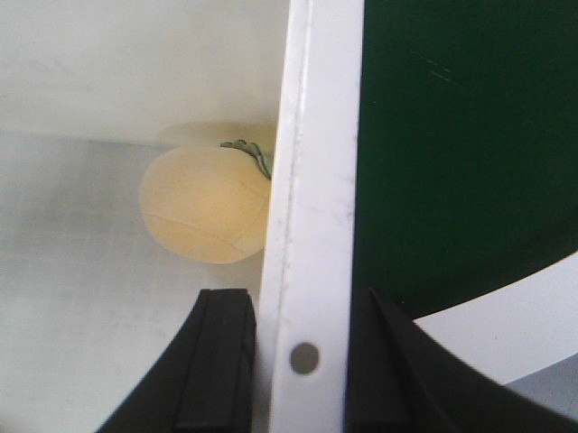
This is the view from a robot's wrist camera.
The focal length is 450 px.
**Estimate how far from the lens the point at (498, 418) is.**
6.6 centimetres

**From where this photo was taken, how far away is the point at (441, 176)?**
38.6 centimetres

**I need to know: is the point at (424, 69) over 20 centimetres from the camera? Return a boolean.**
true

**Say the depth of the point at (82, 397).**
29.8 centimetres

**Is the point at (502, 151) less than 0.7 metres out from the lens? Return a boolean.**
true

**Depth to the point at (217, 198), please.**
27.0 centimetres

